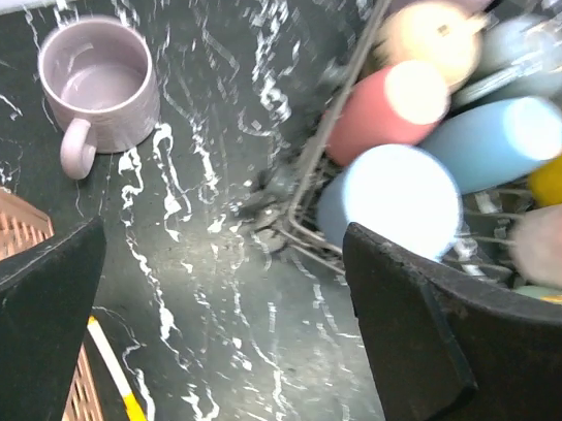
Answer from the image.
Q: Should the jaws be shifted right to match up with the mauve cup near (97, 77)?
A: no
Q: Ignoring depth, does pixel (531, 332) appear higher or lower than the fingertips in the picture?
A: lower
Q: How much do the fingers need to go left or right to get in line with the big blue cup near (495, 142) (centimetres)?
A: right: 23.6 centimetres
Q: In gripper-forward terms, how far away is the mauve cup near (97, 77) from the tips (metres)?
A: 0.263 metres
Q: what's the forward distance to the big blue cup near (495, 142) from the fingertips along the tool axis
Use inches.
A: 6.7 inches
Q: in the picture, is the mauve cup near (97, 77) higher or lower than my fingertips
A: higher
